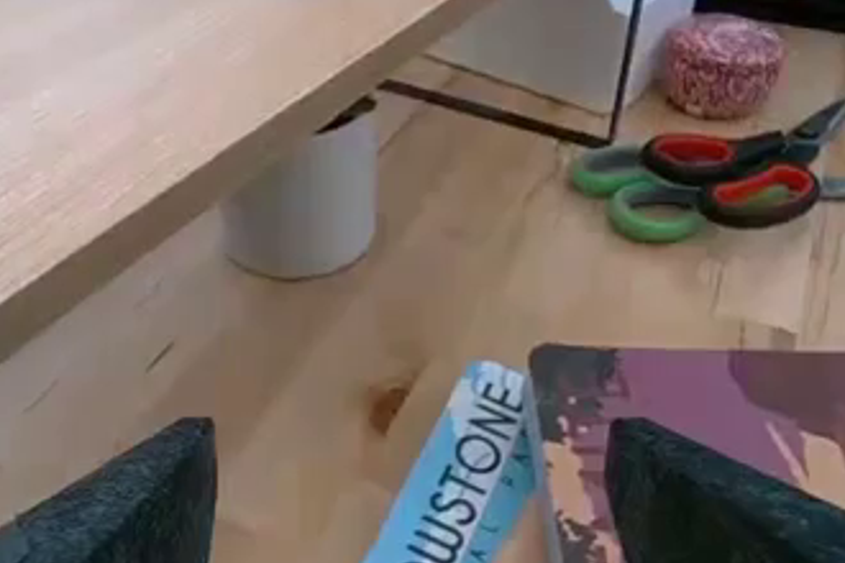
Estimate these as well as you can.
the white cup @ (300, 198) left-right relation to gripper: Left
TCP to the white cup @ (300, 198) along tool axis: 25.2 centimeters
